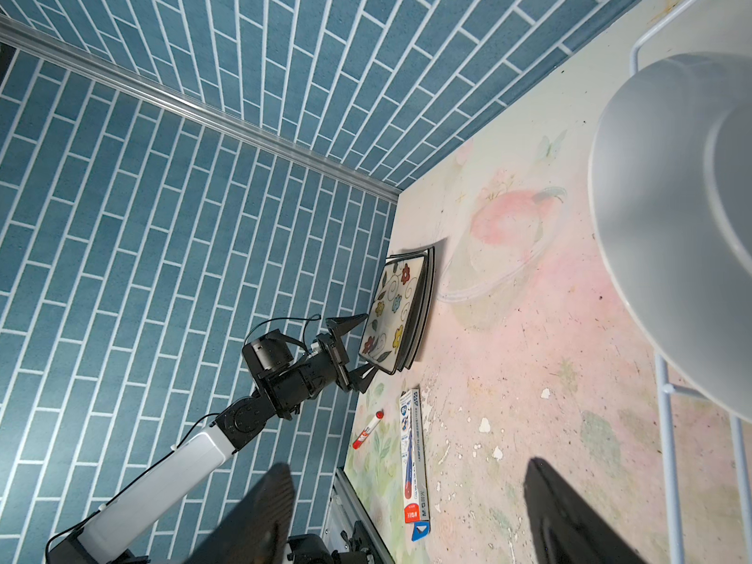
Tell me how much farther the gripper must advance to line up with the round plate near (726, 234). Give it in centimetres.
roughly 6.0cm
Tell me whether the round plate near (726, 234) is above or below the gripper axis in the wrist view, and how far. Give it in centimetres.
5.1cm up
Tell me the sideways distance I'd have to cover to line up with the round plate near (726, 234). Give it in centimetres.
13.0cm to the right
